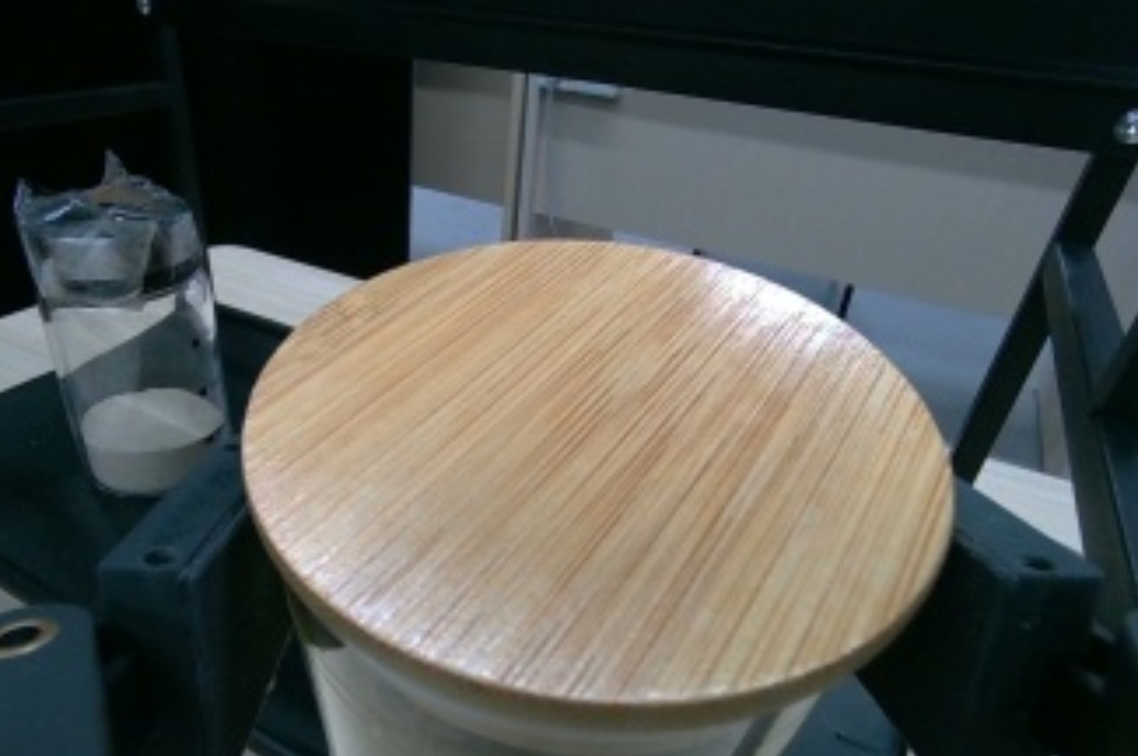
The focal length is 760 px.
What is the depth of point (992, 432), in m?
0.256
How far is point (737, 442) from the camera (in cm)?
6.2
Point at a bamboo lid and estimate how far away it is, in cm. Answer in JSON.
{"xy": [597, 463], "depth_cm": 6.0}
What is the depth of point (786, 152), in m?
1.410
